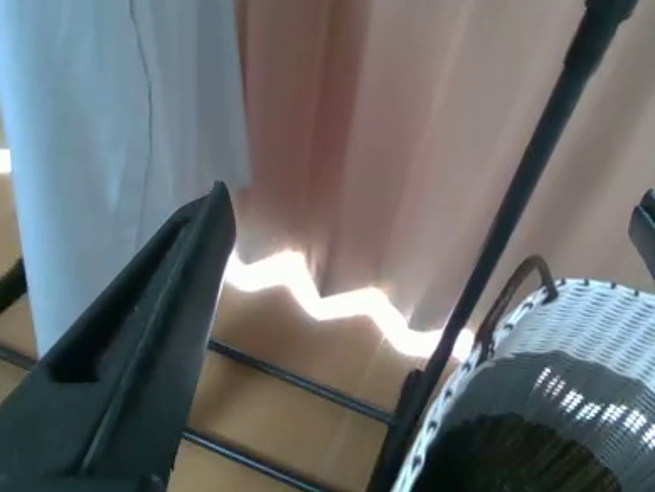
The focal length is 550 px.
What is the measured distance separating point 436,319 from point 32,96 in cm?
88.3

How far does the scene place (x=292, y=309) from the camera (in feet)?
3.595

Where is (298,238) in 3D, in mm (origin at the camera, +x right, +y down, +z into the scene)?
(-51, -15, 1106)

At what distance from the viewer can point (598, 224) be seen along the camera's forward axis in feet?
2.728

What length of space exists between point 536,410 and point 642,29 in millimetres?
571

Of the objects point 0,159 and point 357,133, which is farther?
point 0,159

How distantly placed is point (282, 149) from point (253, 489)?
55.6cm

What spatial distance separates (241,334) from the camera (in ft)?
3.446

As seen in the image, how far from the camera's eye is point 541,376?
0.774m

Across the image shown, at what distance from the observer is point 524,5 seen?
660 millimetres

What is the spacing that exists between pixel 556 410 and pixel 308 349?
45.5 centimetres

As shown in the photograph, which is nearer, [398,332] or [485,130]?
[485,130]

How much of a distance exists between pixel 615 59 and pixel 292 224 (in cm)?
64.8

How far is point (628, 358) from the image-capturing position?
28.22 inches

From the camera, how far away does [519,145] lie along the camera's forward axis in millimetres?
782

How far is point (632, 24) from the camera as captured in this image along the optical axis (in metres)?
0.627

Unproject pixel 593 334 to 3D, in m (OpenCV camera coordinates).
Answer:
(0.363, 0.121, 0.701)

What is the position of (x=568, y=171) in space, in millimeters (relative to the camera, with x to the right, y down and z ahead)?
(370, -115, 789)

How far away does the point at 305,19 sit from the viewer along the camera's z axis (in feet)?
2.584

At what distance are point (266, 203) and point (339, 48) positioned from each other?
36.8 cm

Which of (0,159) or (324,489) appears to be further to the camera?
(0,159)
